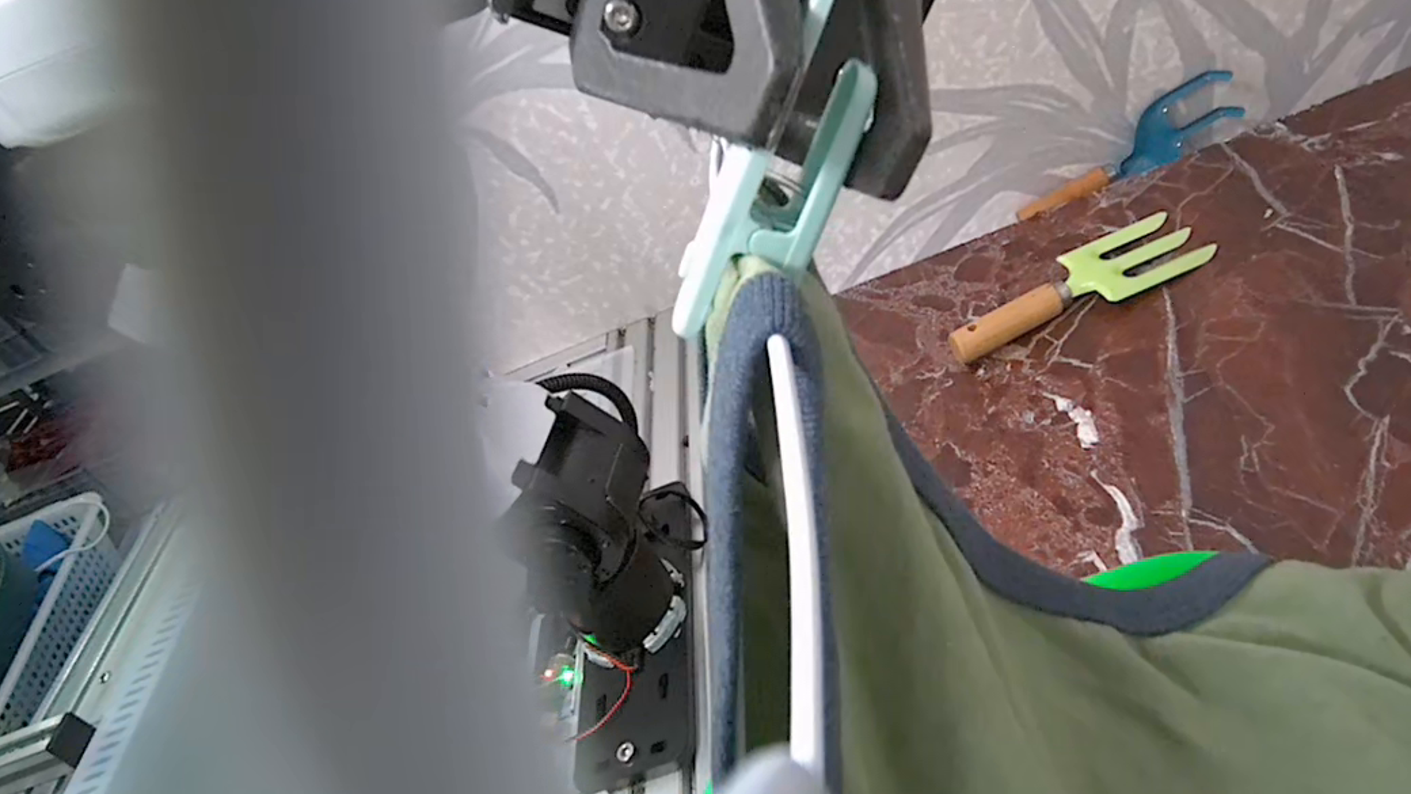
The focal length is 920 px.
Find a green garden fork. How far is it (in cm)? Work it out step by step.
Position in the image: (1102, 268)
Opposite edges: (951, 339), (1191, 235)
Size in pixels = sqrt((1191 - 951)**2 + (339 - 235)**2) = 262 px
True size ~ 18.9 cm
Distance = focal length * true size / size in pixels = 920 * 18.9 / 262 = 66.4 cm
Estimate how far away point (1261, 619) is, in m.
0.327
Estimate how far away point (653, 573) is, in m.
0.548
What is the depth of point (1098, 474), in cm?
53.5
